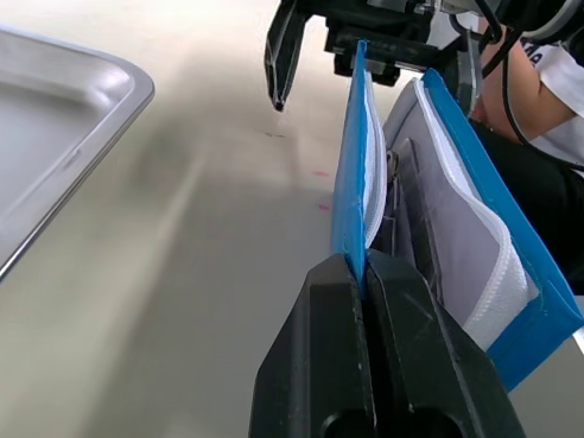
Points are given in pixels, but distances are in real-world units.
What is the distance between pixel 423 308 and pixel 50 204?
0.522 ft

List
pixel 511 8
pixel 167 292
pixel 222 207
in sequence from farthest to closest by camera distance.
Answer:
pixel 511 8 → pixel 222 207 → pixel 167 292

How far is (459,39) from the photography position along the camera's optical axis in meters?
0.237

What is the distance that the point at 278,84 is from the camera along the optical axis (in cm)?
20.6

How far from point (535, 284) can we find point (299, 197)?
0.165m

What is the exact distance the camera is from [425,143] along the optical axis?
16.5 centimetres

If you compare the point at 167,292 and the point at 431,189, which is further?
the point at 167,292

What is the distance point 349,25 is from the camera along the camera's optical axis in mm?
240

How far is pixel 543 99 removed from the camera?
812 mm

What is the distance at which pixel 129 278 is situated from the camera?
7.10 inches

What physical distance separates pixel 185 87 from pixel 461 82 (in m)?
0.198

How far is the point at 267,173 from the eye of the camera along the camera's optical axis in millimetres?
266

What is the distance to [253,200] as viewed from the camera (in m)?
0.242

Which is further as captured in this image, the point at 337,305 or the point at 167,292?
the point at 167,292

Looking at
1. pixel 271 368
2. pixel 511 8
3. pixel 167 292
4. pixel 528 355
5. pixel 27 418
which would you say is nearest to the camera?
pixel 271 368

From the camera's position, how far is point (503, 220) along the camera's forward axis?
11.8 cm

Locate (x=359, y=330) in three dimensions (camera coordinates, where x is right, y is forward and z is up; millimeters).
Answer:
(10, 66, -16)

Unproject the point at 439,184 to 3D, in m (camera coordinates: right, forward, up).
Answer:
(0.046, 0.142, 0.011)

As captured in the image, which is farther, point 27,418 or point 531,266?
point 27,418

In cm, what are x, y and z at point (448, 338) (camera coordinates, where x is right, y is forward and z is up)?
(2.3, 6.6, -1.7)

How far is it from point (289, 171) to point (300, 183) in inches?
0.51

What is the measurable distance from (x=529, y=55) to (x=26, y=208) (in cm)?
88.7

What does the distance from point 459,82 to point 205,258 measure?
142 millimetres
